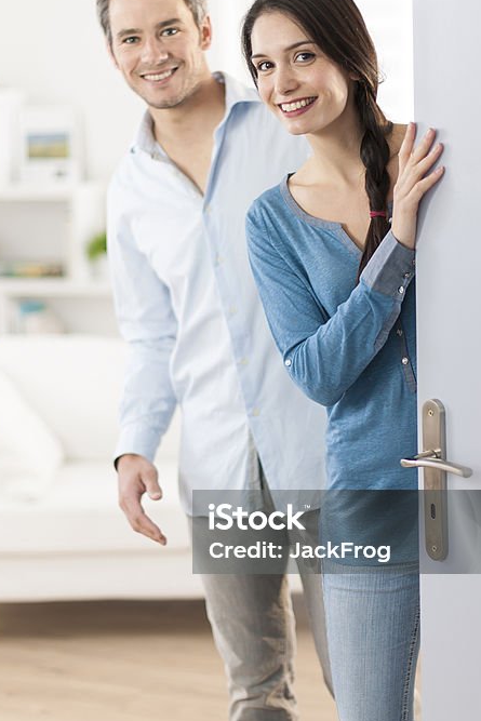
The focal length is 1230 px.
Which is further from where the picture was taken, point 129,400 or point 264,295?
point 129,400

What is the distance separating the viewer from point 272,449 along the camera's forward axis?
6.60ft

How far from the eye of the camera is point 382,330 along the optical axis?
1.62m

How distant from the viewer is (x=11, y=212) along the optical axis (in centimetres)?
641

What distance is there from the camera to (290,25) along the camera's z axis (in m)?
1.71

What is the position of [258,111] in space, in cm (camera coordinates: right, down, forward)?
(3, -42, 205)

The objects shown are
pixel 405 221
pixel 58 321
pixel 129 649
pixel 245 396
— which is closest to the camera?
pixel 405 221

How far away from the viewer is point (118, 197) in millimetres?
2149

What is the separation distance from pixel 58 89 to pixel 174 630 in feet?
11.3

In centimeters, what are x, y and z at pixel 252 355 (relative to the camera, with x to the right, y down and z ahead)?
(2, -1, 202)

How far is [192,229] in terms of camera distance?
6.77 feet

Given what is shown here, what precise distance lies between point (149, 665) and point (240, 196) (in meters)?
1.79

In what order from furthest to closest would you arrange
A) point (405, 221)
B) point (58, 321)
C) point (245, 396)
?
point (58, 321), point (245, 396), point (405, 221)

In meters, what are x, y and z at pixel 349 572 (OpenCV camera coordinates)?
(0.15, 0.30, 1.73)

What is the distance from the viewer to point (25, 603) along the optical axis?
3.90 metres

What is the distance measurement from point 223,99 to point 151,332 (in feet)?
1.41

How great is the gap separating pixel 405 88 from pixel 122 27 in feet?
13.4

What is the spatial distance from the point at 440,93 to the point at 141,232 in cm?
73

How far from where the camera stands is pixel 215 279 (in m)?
2.04

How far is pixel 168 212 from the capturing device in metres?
2.10

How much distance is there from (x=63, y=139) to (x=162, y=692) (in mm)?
3554

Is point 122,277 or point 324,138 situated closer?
point 324,138

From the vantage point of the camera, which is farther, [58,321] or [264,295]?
[58,321]
